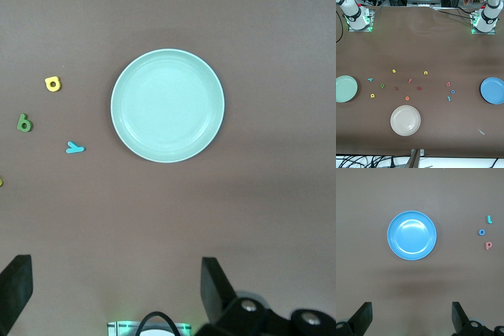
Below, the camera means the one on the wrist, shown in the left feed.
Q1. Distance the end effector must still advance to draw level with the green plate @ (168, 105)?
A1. 0.376 metres.

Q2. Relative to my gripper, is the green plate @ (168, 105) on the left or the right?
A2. Right.

